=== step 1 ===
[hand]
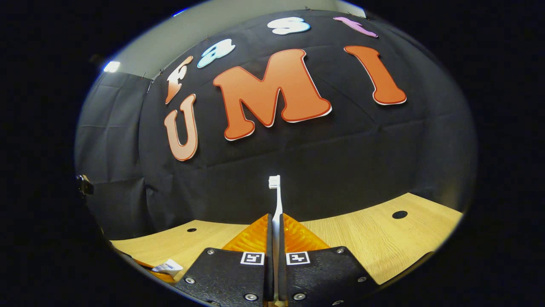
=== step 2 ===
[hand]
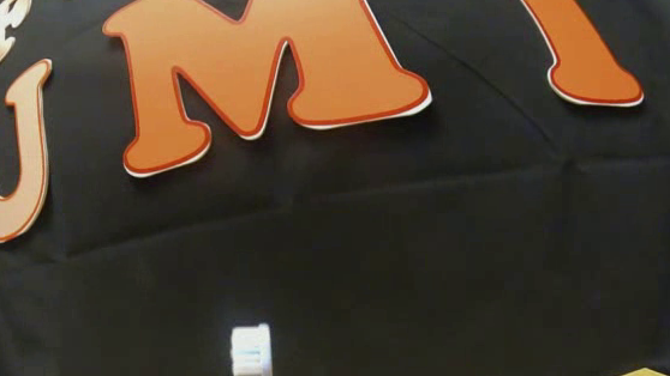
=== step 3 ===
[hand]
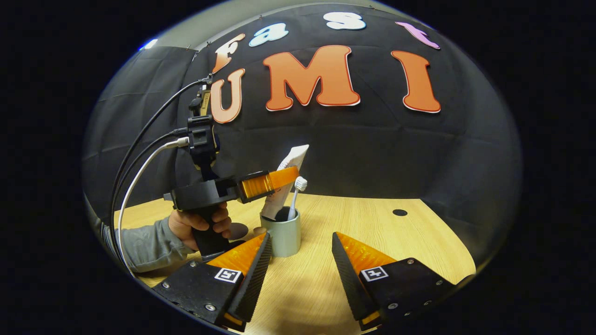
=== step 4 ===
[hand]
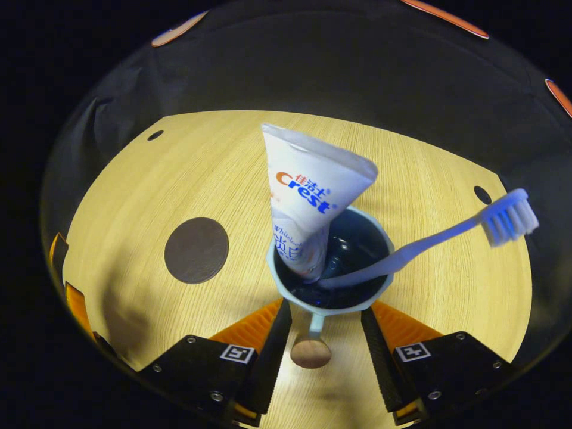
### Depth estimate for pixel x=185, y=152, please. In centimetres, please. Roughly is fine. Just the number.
31

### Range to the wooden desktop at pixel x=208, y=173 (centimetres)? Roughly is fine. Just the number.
27

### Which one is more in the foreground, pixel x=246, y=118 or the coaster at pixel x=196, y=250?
coaster at pixel x=196, y=250

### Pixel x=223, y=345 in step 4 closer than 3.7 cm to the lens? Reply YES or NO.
NO.

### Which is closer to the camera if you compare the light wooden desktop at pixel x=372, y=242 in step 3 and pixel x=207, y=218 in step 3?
pixel x=207, y=218 in step 3

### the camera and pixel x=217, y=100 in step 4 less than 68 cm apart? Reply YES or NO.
YES.

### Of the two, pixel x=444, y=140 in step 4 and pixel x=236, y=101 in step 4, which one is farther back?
pixel x=236, y=101 in step 4

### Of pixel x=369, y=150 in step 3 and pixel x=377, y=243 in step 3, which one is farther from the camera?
pixel x=369, y=150 in step 3

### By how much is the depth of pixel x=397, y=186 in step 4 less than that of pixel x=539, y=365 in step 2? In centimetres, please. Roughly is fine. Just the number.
10

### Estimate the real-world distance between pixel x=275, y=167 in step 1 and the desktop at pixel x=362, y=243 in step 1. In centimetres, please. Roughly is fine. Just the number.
35

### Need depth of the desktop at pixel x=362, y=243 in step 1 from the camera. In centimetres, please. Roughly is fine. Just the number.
20

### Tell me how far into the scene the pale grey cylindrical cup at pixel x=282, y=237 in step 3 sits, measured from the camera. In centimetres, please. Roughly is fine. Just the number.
23

